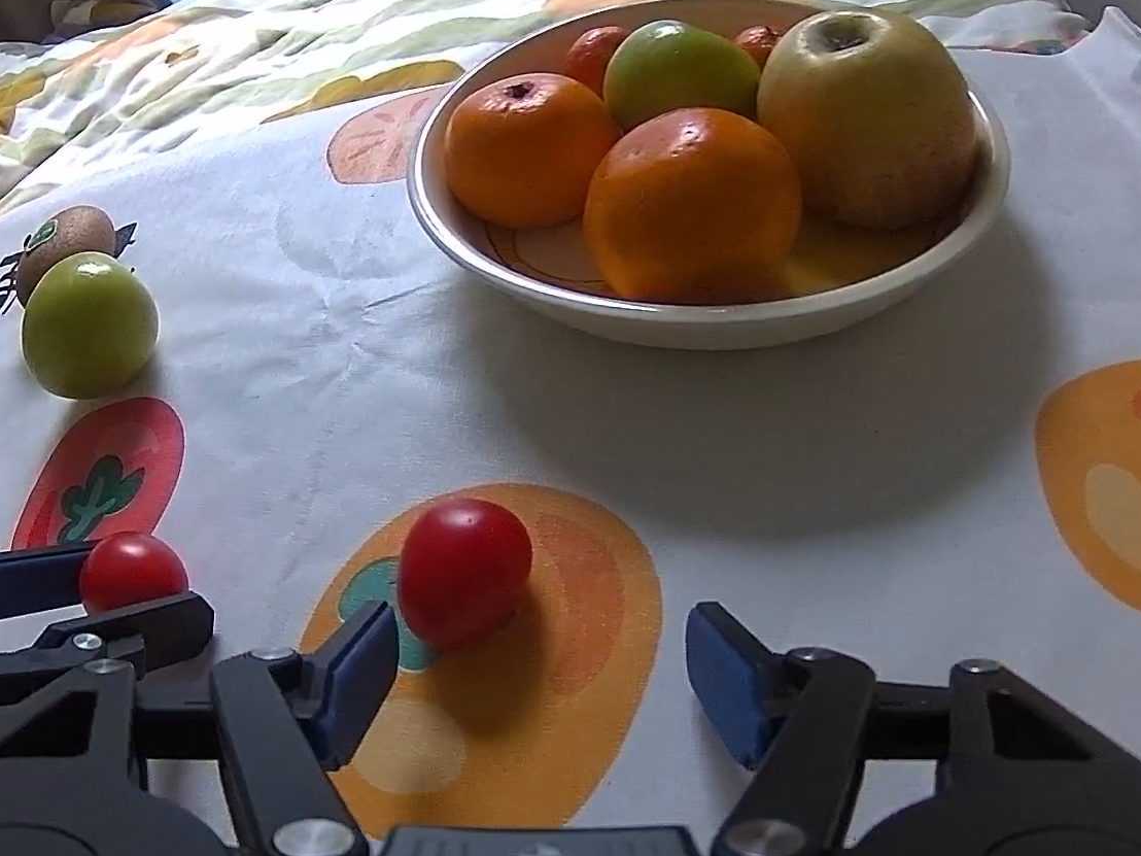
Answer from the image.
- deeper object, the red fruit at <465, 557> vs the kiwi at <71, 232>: The kiwi.
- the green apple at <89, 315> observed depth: 235 millimeters.
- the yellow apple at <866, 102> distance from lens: 184 millimeters.
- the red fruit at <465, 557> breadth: 30 millimeters.
